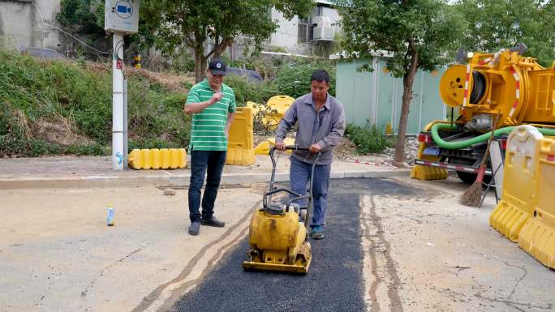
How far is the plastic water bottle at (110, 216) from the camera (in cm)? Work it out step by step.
Opposite edges: (110, 204), (109, 226)
Real size ≈ 25.3 cm
Apparent size = sqrt((110 - 109)^2 + (226 - 204)^2) = 22 px
Focal length ≈ 560 px
Depth = focal length * real size / apparent size = 560 * 25.3 / 22 = 644.0 cm
